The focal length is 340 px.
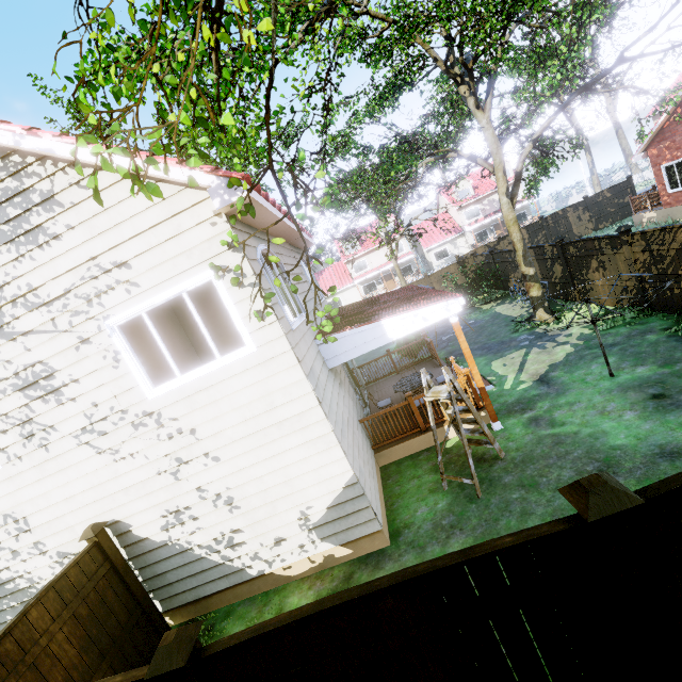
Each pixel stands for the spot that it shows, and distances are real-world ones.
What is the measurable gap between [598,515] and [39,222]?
7332 mm

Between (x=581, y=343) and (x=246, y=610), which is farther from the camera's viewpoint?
(x=581, y=343)

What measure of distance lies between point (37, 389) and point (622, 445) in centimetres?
978

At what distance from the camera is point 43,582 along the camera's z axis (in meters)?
6.34

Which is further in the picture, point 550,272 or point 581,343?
point 550,272

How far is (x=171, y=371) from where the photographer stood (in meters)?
7.25

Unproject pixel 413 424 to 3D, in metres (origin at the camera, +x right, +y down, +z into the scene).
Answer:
(1.88, 2.15, 8.78)

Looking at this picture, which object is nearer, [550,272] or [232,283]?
[232,283]

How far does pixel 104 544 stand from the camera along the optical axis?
5789 millimetres

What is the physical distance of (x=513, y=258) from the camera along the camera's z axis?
1611 cm

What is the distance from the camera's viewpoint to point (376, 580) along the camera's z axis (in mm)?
2576

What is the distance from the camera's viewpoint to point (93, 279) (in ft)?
17.1

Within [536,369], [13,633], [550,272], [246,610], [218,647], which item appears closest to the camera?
[218,647]

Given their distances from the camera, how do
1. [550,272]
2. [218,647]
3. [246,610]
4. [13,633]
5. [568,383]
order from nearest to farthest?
[218,647] < [13,633] < [246,610] < [568,383] < [550,272]

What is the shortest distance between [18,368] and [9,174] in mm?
2941

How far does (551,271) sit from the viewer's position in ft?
44.5

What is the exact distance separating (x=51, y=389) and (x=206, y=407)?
254 centimetres

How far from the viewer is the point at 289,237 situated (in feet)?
29.7

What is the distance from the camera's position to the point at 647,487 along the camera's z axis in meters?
2.36

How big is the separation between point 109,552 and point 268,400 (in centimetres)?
383

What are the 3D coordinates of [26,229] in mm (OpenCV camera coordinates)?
(-4686, -1657, 5074)

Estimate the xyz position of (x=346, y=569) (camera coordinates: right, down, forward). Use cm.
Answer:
(10, 395, 589)

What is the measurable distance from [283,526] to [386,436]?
3700 mm
